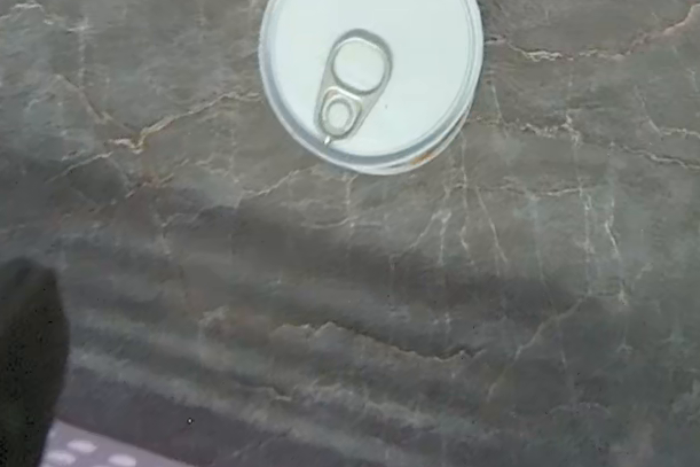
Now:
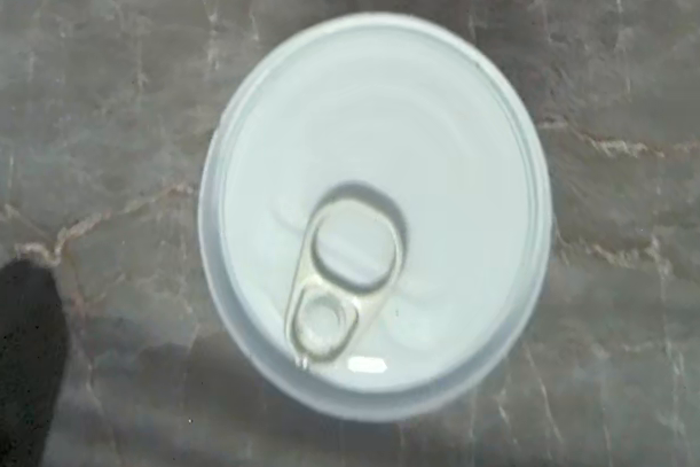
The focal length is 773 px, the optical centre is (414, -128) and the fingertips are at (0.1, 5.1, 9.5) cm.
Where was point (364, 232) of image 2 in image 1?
[365, 59]
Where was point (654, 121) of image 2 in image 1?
[565, 36]
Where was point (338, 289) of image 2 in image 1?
[348, 93]
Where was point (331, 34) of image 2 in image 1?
out of view
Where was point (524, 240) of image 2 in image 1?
[465, 57]
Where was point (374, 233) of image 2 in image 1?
[371, 59]
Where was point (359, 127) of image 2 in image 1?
out of view
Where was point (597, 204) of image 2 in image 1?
[528, 95]
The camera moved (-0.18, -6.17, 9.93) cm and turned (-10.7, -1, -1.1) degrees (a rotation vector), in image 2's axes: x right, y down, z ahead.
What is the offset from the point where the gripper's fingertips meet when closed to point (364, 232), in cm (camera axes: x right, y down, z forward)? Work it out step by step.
Match in image 1: (365, 59)
Lens distortion: small
Without the rotation = (365, 59) rotated by (10.7, 1, 1.1) degrees = (378, -90)
Disparity in y = -90 - 232 = -322 px
Pixels from centre = -90 - (-128) = 38 px
Depth = (focal length · move down - pixels from centre · move ahead) / disparity = (773 · (-6.17) - 38 · 9.93) / (-322) = (-4769.41 - 377.34) / (-322) = -5146.75 / (-322) = 16.0 cm
Right of the camera ≈ -1.0 cm
Down from the camera ≈ 7.0 cm
From the fingertips = (right, down, depth) - fingertips = (-1.0, 7.0, 16.0) - (0.1, 5.1, 9.5) = (-1.1, 1.9, 6.5) cm
Would closing now pinch that exact spot? no
